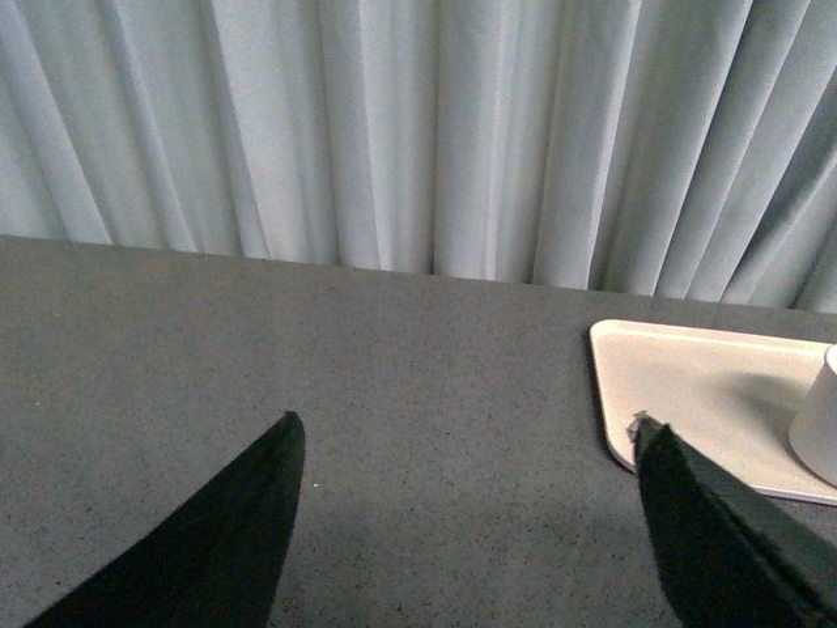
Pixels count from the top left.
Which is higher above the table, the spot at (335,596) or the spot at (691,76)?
The spot at (691,76) is higher.
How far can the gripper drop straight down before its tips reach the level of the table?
I'd estimate 234 millimeters.
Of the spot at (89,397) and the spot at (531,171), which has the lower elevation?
It's the spot at (89,397).
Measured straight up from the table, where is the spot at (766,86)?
Its height is 251 millimeters.
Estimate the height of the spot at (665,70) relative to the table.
Its height is 259 millimeters.
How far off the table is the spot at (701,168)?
It's 168 millimeters up.
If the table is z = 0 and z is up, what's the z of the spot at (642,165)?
Its height is 159 millimeters.
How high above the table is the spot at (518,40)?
Its height is 281 millimeters.
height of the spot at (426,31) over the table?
Its height is 288 millimeters.
